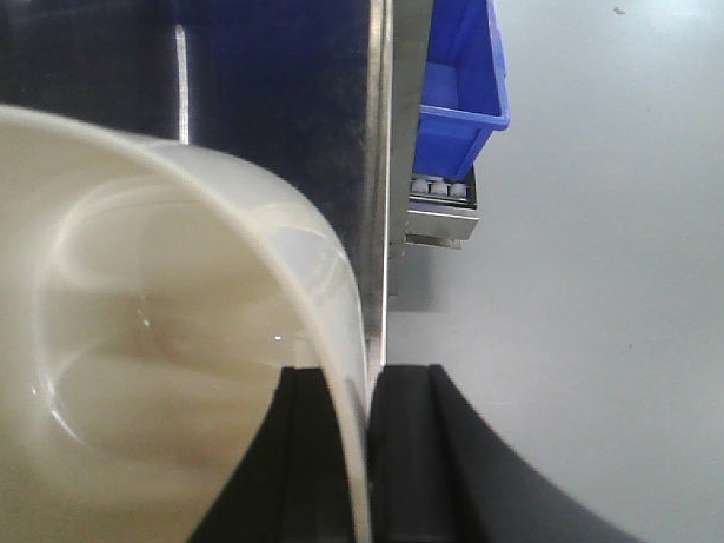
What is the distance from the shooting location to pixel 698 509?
1.043 metres

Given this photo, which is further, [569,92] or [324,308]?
[569,92]

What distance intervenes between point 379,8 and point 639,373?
98.1 centimetres

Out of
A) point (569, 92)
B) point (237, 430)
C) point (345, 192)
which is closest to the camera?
point (237, 430)

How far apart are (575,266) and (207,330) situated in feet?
3.950

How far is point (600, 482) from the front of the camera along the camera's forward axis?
1.059m

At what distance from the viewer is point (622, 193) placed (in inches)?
54.14

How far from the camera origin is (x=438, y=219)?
1054mm

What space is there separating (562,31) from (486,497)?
1.837 metres

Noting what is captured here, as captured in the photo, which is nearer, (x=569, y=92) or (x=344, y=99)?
(x=344, y=99)

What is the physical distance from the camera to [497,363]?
3.803ft

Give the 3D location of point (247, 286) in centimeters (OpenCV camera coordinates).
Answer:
(-3.4, 0.5, 17.5)

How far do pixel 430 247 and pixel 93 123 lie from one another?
97.5 centimetres

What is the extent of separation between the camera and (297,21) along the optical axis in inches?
16.82

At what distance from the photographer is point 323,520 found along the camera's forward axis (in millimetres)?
78

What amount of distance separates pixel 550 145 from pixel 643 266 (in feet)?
1.230

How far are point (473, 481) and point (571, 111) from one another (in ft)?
5.207

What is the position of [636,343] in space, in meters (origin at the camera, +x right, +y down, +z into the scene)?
(0.552, 0.144, 1.190)

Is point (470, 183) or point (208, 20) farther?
point (470, 183)

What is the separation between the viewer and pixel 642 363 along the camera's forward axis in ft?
3.836

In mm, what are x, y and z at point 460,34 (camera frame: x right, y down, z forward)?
(204, -489, 1190)

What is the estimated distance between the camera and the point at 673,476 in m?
1.068

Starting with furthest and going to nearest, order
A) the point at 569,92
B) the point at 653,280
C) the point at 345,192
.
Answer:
the point at 569,92 → the point at 653,280 → the point at 345,192
